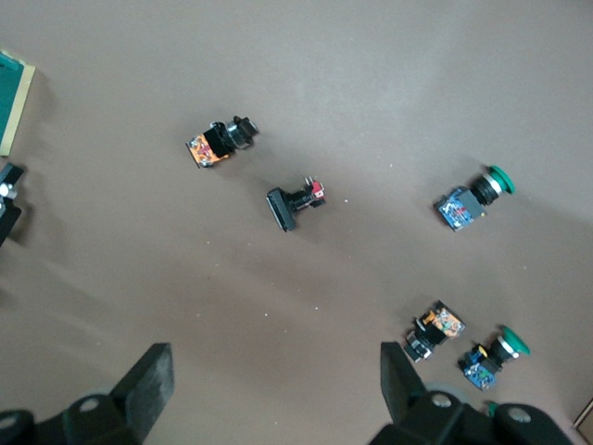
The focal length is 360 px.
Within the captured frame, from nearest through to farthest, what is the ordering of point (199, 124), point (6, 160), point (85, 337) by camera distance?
1. point (199, 124)
2. point (6, 160)
3. point (85, 337)

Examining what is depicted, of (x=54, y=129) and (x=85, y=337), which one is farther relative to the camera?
(x=85, y=337)

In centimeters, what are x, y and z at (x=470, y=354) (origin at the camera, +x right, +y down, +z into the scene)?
(21.9, 16.7, 45.4)

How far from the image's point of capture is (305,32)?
392 millimetres

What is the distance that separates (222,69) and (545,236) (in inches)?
16.64

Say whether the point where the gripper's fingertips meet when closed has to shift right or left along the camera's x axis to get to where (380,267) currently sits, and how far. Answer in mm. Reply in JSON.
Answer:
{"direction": "right", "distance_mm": 112}

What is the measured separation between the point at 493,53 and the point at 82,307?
604 millimetres

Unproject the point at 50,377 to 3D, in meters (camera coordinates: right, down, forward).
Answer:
(-0.372, 0.231, 0.532)

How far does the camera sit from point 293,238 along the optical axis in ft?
1.465

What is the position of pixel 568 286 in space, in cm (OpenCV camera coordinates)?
(32.5, 7.5, 42.7)

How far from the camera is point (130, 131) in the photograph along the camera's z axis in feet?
1.429

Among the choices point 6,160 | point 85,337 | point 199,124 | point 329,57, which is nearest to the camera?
point 329,57

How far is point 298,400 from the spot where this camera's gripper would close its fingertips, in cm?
38.4

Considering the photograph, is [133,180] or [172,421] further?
[172,421]

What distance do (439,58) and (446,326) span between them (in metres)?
0.306

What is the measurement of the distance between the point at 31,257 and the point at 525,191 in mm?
638

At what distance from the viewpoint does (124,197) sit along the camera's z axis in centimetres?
45.6

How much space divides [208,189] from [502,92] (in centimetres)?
35.2

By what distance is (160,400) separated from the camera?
14.0cm

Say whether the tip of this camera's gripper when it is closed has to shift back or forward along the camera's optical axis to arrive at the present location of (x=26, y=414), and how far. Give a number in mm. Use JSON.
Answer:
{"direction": "back", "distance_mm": 54}

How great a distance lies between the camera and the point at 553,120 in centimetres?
38.8

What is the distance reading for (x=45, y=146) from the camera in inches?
17.72

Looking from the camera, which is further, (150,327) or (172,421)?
(172,421)

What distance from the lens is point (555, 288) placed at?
43.0 centimetres

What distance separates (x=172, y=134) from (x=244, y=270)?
0.189 m

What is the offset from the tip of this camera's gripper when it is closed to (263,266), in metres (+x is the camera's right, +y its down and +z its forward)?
(-0.034, -0.005, 0.295)

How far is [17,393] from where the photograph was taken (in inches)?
21.42
